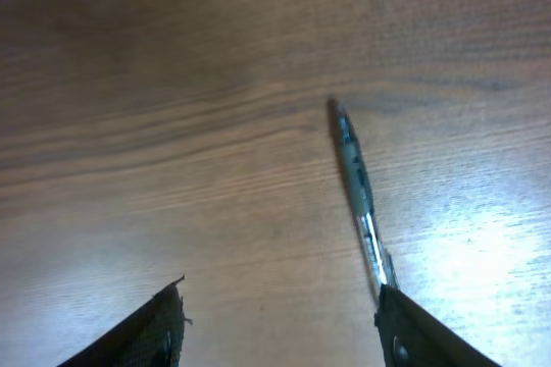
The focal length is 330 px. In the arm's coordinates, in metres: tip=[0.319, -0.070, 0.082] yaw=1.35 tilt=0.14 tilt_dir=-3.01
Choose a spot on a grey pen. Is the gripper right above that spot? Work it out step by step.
Grey pen: pixel (350, 157)
Where the gripper would land: (291, 193)
Offset right in the image ≈ 0.031 m
Offset up in the image ≈ 0.022 m
Image right, in the arm's axes = (cos(yaw), sin(yaw)) = (cos(1.35), sin(1.35)) = (0.219, 0.976)
Image up, in the arm's axes = (-sin(yaw), cos(yaw)) = (-0.976, 0.219)
Move = offset right * image right + offset up * image up = 0.031 * (0.219, 0.976) + 0.022 * (-0.976, 0.219) = (-0.015, 0.035) m
New position = tip + move = (0.319, -0.070) + (-0.015, 0.035) = (0.304, -0.035) m
Distance to move = sqrt((-0.015)^2 + 0.035^2) = 0.038 m
Lined up (within 0.02 m)? 0.038 >= 0.02, so no
